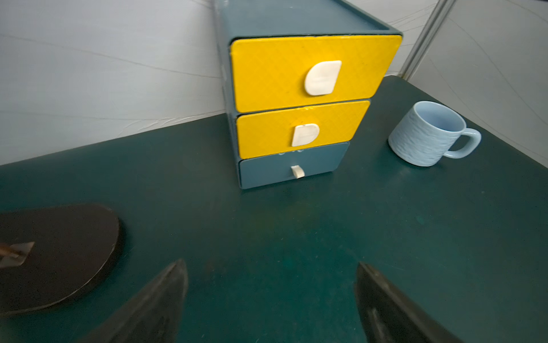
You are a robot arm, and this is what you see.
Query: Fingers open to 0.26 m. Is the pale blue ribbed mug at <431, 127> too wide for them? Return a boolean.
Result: False
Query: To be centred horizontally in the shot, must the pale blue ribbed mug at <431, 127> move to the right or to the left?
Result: Left.
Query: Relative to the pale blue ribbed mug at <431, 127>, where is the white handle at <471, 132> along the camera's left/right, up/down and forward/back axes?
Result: 0.079 m to the right, then 0.007 m down, then 0.007 m forward.
